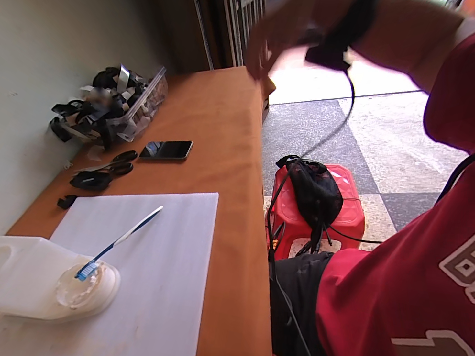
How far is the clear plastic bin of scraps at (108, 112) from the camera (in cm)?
69.2
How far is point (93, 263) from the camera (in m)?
0.391
